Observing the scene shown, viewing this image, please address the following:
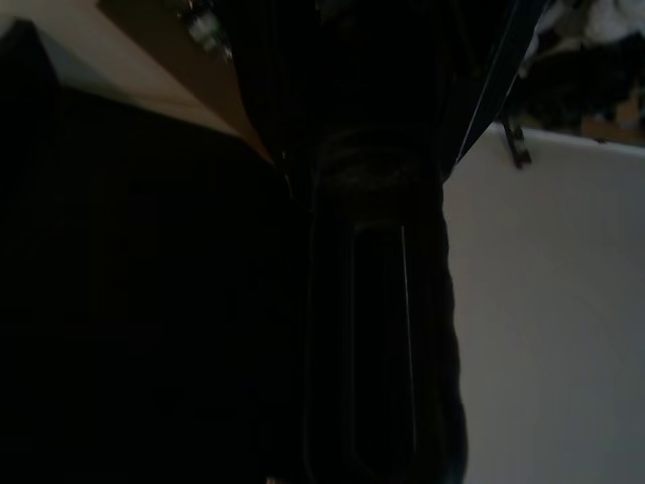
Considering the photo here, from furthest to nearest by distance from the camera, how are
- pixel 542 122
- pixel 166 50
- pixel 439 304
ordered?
pixel 542 122
pixel 166 50
pixel 439 304

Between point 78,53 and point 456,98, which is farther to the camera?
point 78,53

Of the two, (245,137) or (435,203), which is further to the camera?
(245,137)

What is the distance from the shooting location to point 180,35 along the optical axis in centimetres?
46.0

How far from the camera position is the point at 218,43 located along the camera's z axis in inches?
18.91

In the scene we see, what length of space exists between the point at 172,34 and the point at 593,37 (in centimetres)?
50.3

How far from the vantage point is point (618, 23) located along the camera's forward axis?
0.466 metres

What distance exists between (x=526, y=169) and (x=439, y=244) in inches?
21.72

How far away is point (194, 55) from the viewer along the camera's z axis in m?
0.471

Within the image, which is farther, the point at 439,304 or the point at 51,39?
the point at 51,39

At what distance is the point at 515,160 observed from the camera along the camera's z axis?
0.541 meters

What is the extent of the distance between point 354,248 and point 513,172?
543 millimetres

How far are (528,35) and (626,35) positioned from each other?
1.877ft

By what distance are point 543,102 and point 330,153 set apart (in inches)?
23.32

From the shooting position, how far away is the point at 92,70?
544 millimetres

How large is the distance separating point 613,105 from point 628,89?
26mm

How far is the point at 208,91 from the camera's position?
1.574 feet

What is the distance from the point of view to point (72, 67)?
541mm

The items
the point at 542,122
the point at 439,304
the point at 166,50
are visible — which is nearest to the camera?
the point at 439,304

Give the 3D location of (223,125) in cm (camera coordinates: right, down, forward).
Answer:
(-13.0, -15.9, 50.5)

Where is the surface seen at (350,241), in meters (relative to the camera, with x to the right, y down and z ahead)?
(0.004, -0.001, 0.063)

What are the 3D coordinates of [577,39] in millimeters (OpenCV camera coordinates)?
(314, -264, 493)

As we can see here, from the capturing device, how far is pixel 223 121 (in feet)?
1.638
